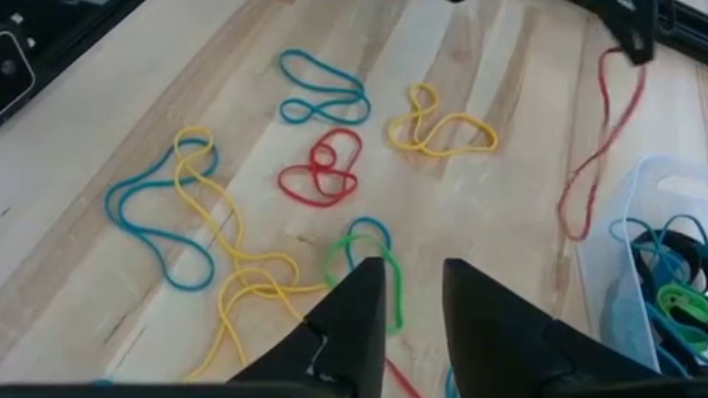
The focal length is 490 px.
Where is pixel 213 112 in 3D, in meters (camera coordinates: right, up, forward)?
(-0.100, 0.062, 0.355)

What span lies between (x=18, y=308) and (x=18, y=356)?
0.084 ft

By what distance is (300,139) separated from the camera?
35.9 cm

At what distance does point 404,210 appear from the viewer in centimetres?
34.6

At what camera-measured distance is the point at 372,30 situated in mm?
443

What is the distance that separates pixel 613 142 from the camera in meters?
0.44

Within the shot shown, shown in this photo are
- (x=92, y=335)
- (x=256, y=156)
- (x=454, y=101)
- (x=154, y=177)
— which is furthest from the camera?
(x=454, y=101)

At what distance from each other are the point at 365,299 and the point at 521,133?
37.1 cm

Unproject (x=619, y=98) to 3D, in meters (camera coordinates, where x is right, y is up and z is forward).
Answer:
(0.265, 0.100, 0.475)

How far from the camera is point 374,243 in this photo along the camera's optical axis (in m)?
0.33

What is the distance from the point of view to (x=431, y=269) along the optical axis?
0.33 meters

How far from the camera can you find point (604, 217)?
386 mm

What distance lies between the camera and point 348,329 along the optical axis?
0.07 m

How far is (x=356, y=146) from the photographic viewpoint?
0.37 metres

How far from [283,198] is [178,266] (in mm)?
79

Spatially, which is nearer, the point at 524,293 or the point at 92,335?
the point at 92,335

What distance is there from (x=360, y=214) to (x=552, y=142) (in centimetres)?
19.6

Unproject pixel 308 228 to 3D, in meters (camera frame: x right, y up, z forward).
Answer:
(-0.029, -0.019, 0.322)

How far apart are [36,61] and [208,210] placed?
0.498 feet

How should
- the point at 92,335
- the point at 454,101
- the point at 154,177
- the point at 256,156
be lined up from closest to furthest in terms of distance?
the point at 92,335 → the point at 154,177 → the point at 256,156 → the point at 454,101

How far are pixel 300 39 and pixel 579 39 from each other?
306 mm

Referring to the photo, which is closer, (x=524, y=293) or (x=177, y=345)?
(x=177, y=345)
